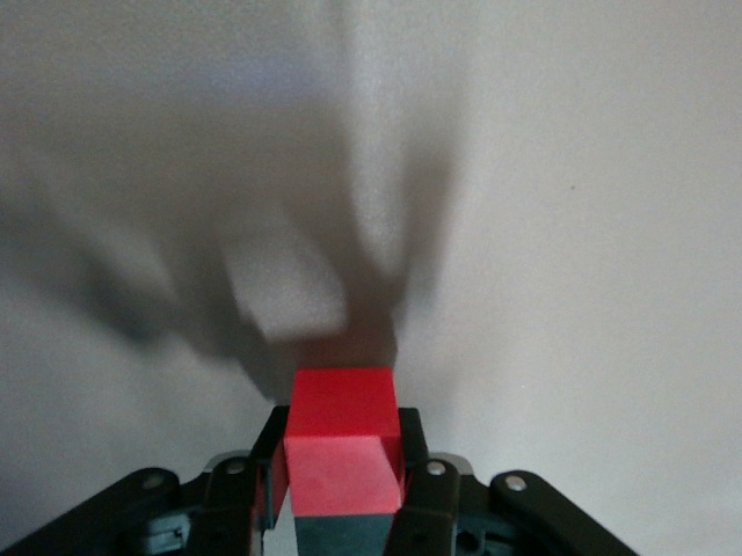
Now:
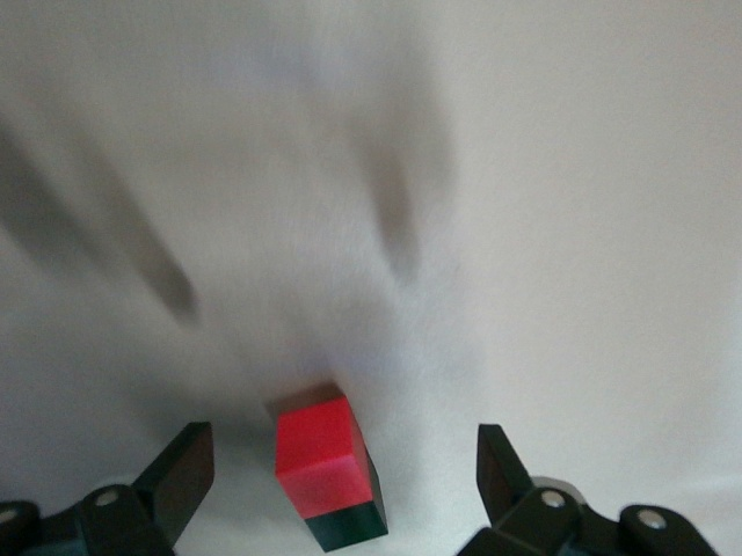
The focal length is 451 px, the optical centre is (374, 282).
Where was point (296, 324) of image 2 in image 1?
[345, 232]
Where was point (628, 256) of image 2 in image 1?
out of view
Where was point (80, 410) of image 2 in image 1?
[2, 318]
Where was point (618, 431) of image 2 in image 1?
[668, 433]
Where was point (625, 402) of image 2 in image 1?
[689, 399]
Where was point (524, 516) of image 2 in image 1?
on the gripper
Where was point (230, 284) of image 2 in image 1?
[267, 149]
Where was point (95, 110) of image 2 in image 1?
out of view
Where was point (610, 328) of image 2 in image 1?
[710, 303]
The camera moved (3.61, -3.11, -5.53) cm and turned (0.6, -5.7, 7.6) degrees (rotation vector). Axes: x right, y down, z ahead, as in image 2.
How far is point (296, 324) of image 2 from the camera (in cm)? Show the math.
Same point in image 1: (345, 232)
Lens distortion: small
Corrected for the turn = (345, 232) rotated by (-0.6, 5.7, -7.6) degrees = (384, 238)
Shift in x = 384 − 296 = 88 px
Pixels from centre = 384 − 374 = 10 px
Depth = (focal length × move right − pixels from centre × move ahead) ÷ shift = (451 × 3.61 − 10 × (-5.53)) ÷ 88 = (1628.11 − (-55.3)) ÷ 88 = 1683.41 ÷ 88 = 19.1 cm
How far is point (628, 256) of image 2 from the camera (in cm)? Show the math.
Same point in image 1: out of view, so can't triangulate
Depth by eye ≈ 19.7 cm
